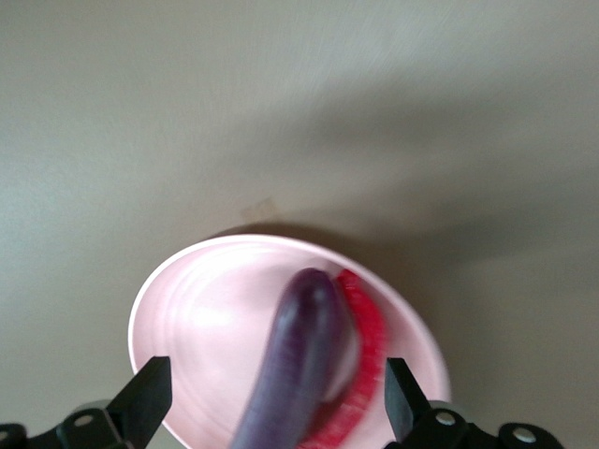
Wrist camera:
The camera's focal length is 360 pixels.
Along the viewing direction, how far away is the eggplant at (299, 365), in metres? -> 0.184 m
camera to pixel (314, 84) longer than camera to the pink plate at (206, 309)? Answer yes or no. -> no
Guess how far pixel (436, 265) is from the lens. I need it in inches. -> 7.8 in
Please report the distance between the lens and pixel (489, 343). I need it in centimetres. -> 20.8 cm
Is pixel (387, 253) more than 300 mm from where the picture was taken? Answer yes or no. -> no
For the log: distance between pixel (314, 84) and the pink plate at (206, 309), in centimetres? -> 15.2 cm
